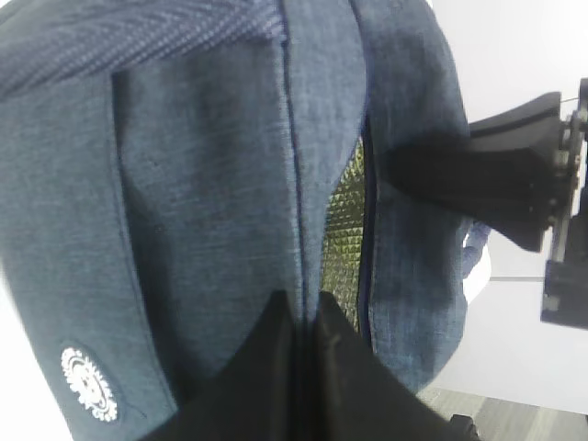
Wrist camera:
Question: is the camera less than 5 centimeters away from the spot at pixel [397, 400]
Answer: No

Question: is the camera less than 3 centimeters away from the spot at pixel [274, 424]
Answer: No

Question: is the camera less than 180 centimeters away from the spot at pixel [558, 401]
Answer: Yes

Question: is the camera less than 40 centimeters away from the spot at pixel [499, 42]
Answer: No

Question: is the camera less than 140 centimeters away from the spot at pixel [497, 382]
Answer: Yes

